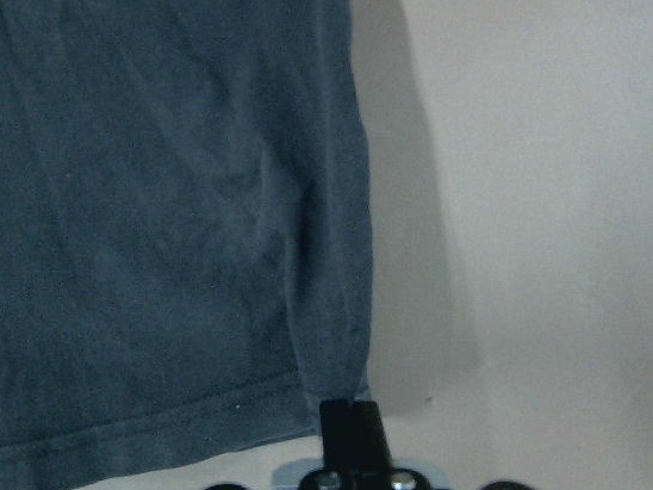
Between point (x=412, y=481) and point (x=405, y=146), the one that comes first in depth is point (x=412, y=481).
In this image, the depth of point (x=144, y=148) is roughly 8.0 inches.
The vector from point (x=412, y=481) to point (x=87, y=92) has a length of 7.0 inches.
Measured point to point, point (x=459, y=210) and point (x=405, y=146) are 1.2 inches apart.
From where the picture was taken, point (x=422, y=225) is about 7.9 inches away.
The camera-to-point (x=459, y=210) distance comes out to 7.9 inches.
